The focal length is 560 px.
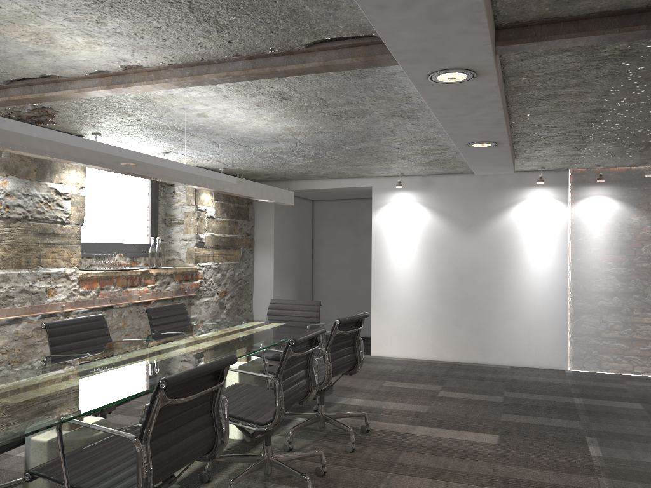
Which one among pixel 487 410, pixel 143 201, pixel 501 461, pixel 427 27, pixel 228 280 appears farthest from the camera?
pixel 228 280

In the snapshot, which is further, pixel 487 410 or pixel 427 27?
pixel 487 410

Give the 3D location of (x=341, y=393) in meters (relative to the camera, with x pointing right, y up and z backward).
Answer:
(0.14, -1.32, -4.96)

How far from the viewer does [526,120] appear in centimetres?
381

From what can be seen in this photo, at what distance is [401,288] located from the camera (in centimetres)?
664

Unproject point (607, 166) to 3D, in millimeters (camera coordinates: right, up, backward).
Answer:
(1536, 424, -3072)

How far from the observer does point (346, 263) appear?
8.31 m

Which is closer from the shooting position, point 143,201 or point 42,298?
point 42,298

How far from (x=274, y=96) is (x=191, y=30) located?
1016 mm

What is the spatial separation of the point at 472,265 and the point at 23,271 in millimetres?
4484

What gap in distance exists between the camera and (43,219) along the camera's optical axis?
13.5ft

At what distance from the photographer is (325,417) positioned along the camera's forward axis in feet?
12.3

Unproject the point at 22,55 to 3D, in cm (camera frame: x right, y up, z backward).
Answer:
(-140, 87, -261)

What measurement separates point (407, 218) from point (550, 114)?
3.08 metres

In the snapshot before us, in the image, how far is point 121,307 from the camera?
194 inches

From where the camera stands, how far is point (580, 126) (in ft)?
13.0

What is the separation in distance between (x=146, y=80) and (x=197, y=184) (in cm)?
69

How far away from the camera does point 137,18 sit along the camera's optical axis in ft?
7.13

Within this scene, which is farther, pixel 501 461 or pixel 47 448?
pixel 501 461

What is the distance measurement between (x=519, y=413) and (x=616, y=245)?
2.13m

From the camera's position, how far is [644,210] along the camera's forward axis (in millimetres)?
2074

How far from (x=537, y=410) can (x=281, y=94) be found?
318cm

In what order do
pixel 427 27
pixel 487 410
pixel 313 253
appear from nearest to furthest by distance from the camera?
pixel 427 27, pixel 487 410, pixel 313 253
